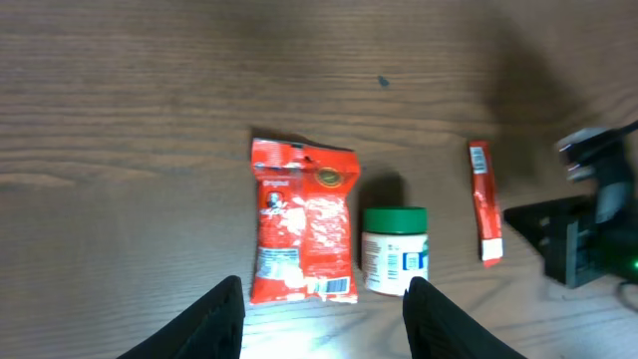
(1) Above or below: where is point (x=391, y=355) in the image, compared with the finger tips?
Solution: Point (x=391, y=355) appears below the finger tips in the image.
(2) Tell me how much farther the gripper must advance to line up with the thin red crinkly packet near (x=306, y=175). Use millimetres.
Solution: The thin red crinkly packet near (x=306, y=175): 226 mm.
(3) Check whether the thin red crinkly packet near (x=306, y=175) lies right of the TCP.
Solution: no
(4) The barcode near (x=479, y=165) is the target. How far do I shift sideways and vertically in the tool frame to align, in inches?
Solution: To line the gripper up with the barcode near (x=479, y=165) in its own frame, it should move 7.8 in right and 3.5 in down.
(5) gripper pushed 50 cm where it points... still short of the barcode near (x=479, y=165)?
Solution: no
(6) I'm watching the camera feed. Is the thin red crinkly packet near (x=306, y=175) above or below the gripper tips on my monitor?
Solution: The thin red crinkly packet near (x=306, y=175) appears above the gripper tips in the picture.
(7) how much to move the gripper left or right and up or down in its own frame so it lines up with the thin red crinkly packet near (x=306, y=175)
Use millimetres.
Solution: Move the gripper 15 mm left and 68 mm down.
